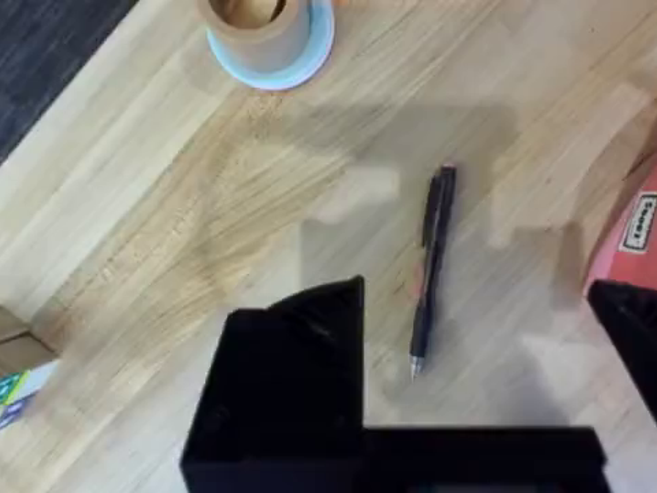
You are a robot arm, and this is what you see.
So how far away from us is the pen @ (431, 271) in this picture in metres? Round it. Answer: approx. 0.33 metres
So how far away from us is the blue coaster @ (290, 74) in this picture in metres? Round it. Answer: approx. 0.32 metres
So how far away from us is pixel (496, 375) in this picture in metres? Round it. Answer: approx. 0.33 metres
